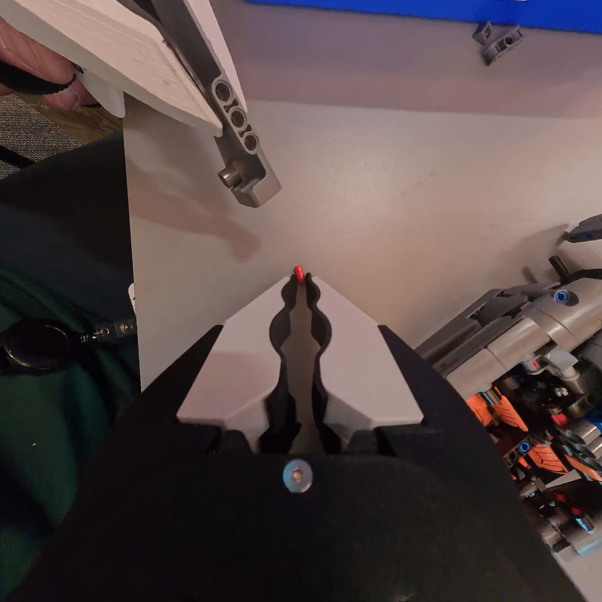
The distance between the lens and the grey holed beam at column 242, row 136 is ninety millimetres.
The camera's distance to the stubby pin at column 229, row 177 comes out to one hundred six millimetres.
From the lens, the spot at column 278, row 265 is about one hundred fifty-five millimetres away.
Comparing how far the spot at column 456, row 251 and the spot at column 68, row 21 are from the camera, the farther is the spot at column 456, row 251.
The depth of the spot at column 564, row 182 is one hundred sixty-two millimetres.
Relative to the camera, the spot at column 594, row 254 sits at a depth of one hundred sixty-six millimetres.
